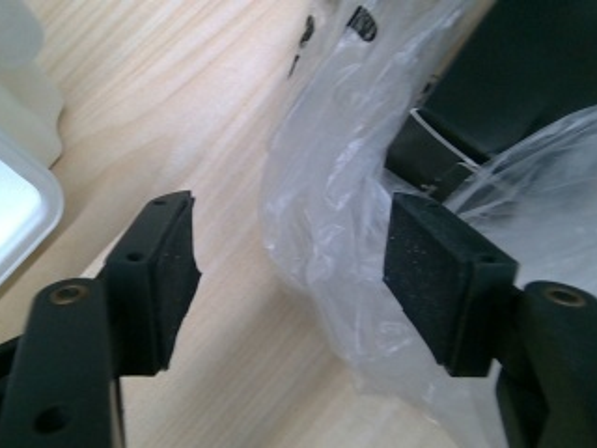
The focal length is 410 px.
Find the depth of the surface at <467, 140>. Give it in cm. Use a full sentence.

The distance from the camera to the surface at <467, 140> is 13.2 centimeters.

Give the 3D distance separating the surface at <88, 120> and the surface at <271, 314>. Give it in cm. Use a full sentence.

The 3D distance between the surface at <88, 120> and the surface at <271, 314> comes to 10.9 centimeters.

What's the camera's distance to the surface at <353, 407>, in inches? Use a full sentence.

The camera sees the surface at <353, 407> at a depth of 5.6 inches.

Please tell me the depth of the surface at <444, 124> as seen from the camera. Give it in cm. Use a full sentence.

Seen from the camera, the surface at <444, 124> lies at a depth of 13.2 centimeters.

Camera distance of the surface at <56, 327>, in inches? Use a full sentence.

The camera sees the surface at <56, 327> at a depth of 2.4 inches.

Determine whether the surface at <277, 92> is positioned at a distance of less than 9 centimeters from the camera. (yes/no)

no

